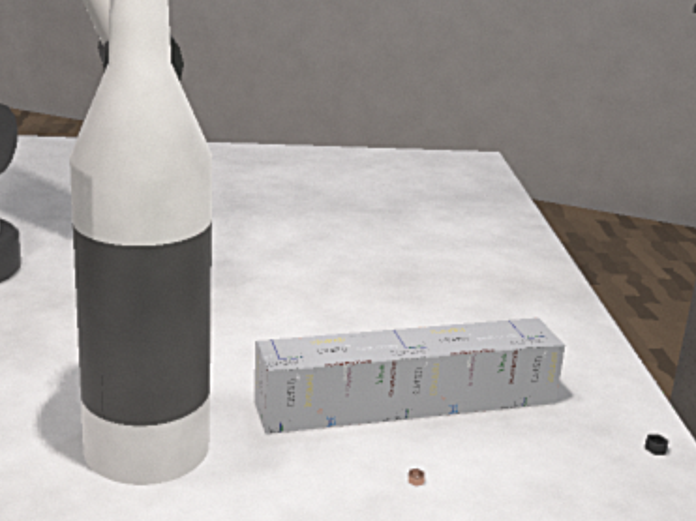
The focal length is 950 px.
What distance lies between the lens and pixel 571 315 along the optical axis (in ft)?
2.549

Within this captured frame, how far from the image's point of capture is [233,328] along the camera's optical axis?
72.1 cm

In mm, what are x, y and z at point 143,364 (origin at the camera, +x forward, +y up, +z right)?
(516, -56, -111)

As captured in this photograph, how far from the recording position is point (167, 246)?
0.492 metres

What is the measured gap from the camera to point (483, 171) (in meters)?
1.088

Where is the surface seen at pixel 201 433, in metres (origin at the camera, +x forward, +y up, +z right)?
(0.563, -0.102, -0.086)

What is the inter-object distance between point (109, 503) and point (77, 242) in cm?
14.8

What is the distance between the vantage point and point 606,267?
2.437 metres

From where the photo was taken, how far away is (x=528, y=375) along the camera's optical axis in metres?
0.640

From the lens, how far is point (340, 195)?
0.990 meters

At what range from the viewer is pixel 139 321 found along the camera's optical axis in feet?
1.657
